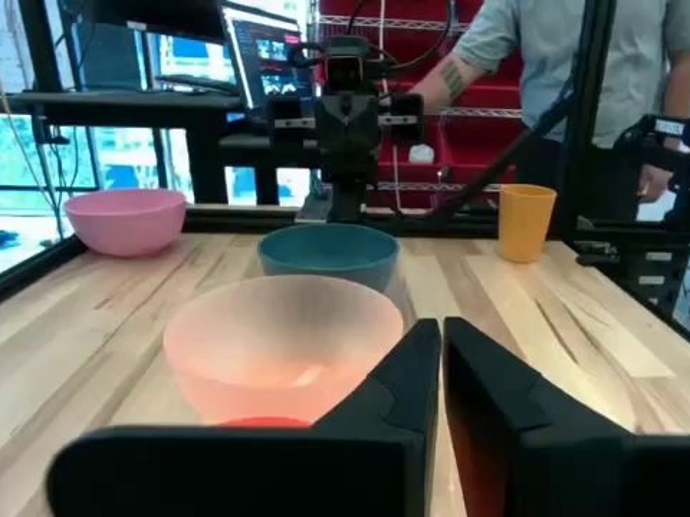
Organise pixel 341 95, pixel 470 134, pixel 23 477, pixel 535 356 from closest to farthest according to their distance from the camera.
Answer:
1. pixel 23 477
2. pixel 535 356
3. pixel 341 95
4. pixel 470 134

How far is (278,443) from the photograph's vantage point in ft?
0.12

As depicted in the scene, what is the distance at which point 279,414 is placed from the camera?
0.26 m

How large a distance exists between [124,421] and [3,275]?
0.33 m

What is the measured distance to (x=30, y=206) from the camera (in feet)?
10.60

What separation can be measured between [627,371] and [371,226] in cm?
44.6

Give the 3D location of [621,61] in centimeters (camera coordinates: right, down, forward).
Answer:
(55.1, -39.4, 87.1)

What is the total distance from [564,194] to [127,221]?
0.66 metres

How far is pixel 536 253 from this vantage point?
661mm

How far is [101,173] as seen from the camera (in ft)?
10.51

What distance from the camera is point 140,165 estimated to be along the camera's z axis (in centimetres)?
320.1

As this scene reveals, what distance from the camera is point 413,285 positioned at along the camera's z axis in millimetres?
588

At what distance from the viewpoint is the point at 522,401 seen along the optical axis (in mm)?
64

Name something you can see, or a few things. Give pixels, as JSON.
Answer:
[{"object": "person", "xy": [541, 61]}]

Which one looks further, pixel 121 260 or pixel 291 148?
pixel 121 260

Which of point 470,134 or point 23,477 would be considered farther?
point 470,134

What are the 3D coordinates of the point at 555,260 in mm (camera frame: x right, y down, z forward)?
(321, 3, 677)

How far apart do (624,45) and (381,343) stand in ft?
2.89
